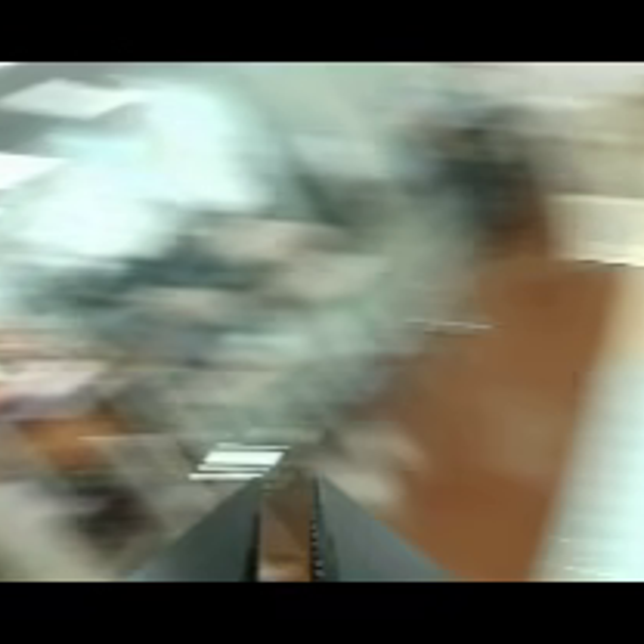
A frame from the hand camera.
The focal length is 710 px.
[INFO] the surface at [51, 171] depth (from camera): 21.1 inches
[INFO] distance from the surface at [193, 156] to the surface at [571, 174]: 14.1 inches
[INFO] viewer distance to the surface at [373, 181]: 24.7 inches
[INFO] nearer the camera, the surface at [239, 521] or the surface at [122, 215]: the surface at [239, 521]
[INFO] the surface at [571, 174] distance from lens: 27.3 inches
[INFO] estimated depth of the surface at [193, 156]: 22.6 inches
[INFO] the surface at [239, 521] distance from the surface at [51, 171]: 17.8 inches
